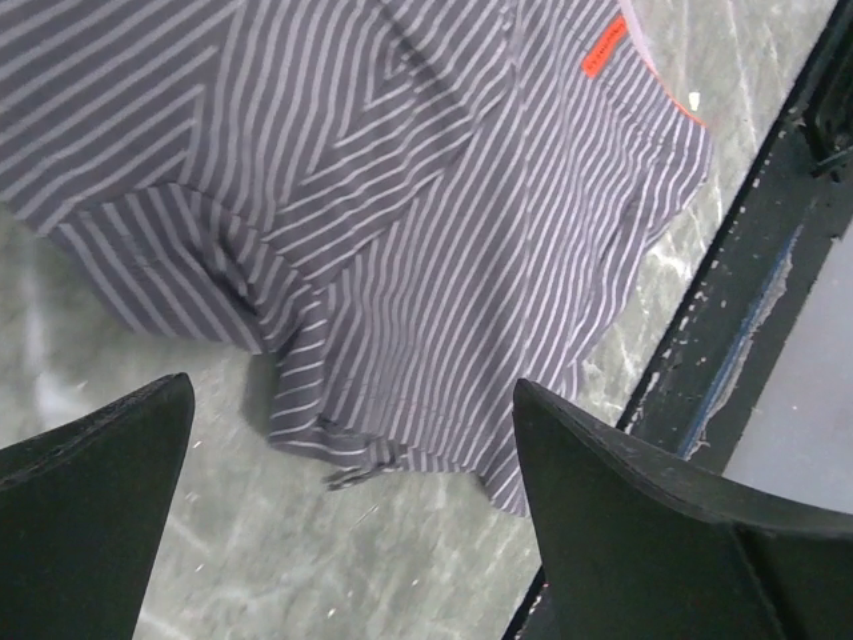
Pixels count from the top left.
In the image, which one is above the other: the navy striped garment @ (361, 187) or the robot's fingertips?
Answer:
In the image, the navy striped garment @ (361, 187) is above the robot's fingertips.
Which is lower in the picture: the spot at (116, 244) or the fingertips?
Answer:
The fingertips are lower in the picture.
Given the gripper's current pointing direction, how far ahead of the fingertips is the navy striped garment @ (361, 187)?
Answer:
It's 0.100 meters.
